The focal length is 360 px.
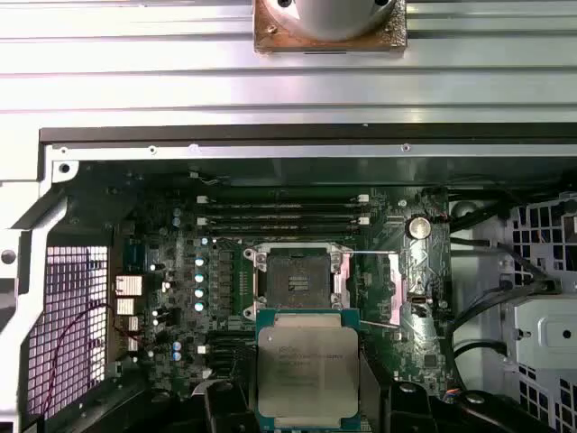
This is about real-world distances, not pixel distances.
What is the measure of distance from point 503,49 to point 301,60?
8.19 inches

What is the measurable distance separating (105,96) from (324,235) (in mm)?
266

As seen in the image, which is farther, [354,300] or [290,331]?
[354,300]

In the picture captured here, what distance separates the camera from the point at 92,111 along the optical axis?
36.6cm

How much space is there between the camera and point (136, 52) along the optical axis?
0.370 m

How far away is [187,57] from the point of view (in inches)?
14.54

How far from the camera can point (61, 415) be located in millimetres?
239

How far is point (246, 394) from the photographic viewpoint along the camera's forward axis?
113 millimetres

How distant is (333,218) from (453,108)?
17.2cm

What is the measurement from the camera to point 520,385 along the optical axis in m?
0.329

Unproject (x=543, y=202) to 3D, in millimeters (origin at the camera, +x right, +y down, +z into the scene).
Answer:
(217, -15, 299)

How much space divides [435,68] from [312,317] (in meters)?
0.324

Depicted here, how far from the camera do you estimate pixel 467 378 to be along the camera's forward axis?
0.339 metres

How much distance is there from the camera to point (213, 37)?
1.216 ft

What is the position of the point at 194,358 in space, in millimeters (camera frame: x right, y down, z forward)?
(-86, 128, 331)

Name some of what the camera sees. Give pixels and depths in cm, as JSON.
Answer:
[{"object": "cpu", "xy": [306, 368], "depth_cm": 15.1}]

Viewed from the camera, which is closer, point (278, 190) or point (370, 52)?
point (278, 190)

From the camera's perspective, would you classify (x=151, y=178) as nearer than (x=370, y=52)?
Yes
